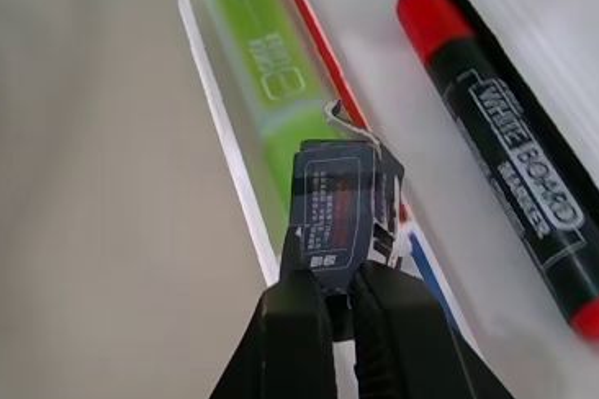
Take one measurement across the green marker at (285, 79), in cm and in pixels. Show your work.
Actual span ≈ 2.2 cm
Edge pixels: (245, 94), (315, 68)
Span in pixels = √((315 − 245)² + (94 − 68)²) = 75 px
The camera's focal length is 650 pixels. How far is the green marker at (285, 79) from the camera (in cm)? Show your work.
Distance = focal length × actual span ÷ span in pixels = 650 × 2.2 ÷ 75 = 19.1 cm
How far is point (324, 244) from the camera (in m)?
0.10
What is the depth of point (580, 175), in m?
0.15
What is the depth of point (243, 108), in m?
0.19
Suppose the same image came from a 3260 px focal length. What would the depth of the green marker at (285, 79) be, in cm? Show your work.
Distance = focal length × actual span ÷ span in pixels = 3260 × 2.2 ÷ 75 = 95.6 cm
